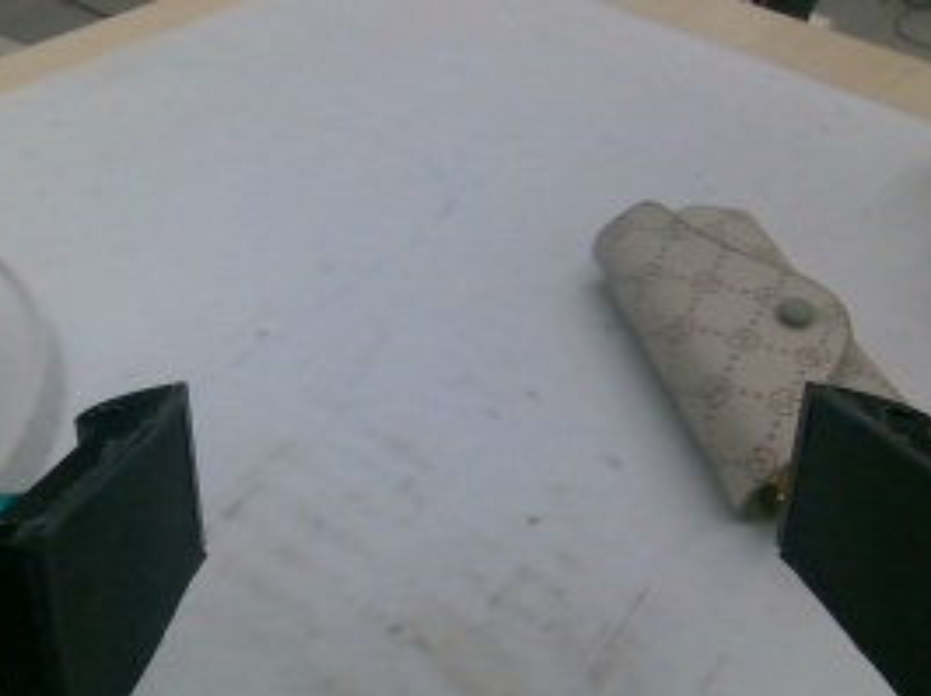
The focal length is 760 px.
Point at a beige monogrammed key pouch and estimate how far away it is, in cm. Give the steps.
Location: (740, 323)
Edges: (665, 380), (824, 291)
Apparent size = sqrt((824 - 665)^2 + (380 - 291)^2) = 182 px
True size ≈ 5.1 cm
Depth = focal length * true size / apparent size = 760 * 5.1 / 182 = 21.3 cm
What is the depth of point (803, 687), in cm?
17.7
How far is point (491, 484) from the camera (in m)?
0.210
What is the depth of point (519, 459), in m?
0.217
